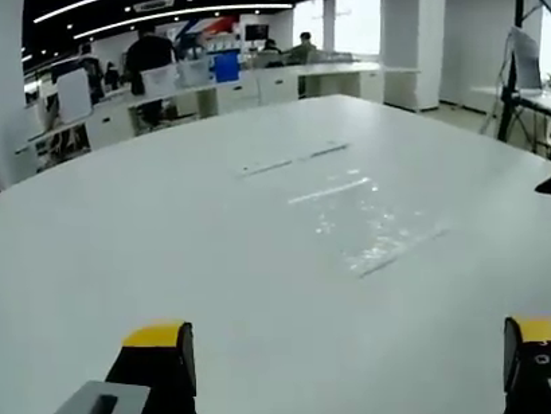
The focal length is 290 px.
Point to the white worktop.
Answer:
[175,233]

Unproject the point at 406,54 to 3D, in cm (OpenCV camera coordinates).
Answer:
(205.3, -255.5, 387.0)

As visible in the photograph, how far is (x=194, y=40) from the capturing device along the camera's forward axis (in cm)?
514.2

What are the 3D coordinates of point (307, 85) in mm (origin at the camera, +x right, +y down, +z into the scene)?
(385, -1688, 3711)

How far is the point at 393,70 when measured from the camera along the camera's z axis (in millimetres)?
3421

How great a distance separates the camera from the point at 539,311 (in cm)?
20.4

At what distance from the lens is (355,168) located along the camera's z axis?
0.569 metres

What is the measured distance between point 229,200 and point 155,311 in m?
0.250

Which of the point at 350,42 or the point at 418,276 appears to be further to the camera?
the point at 350,42

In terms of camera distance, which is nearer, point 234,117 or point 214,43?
point 234,117

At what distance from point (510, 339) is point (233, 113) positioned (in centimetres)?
116.3

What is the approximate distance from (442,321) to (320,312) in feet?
0.426

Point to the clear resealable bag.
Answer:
(363, 222)

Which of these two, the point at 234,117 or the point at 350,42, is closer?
the point at 234,117

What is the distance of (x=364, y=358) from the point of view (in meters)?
0.229

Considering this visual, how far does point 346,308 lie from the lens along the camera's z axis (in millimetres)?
283

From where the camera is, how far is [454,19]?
355.5 cm

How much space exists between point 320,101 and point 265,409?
1196mm

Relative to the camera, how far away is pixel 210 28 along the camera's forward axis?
19.347 ft
